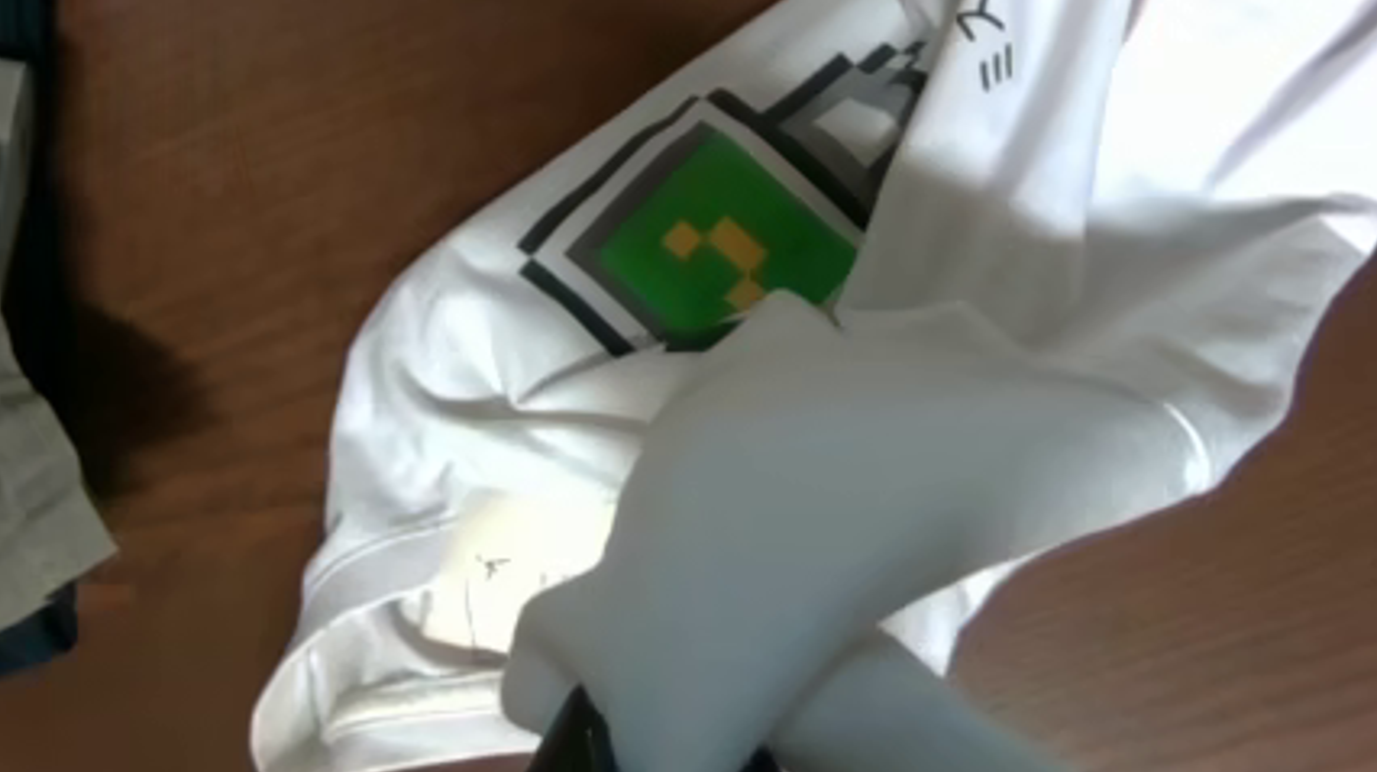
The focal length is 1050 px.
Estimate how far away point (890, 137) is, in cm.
31.0
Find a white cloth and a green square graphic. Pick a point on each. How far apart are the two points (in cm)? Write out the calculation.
White cloth: at (1132, 56), depth: about 28.7 cm
Green square graphic: at (722, 240), depth: about 30.0 cm
Difference across the image: about 12.3 cm
Depth difference = 30.0 - 28.7 = 1.3 cm
Distance = sqrt(difference across the image^2 + depth difference^2) = sqrt(12.3^2 + 1.3^2) = 12.4 cm
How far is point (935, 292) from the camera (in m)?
0.29
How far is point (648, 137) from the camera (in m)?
0.31
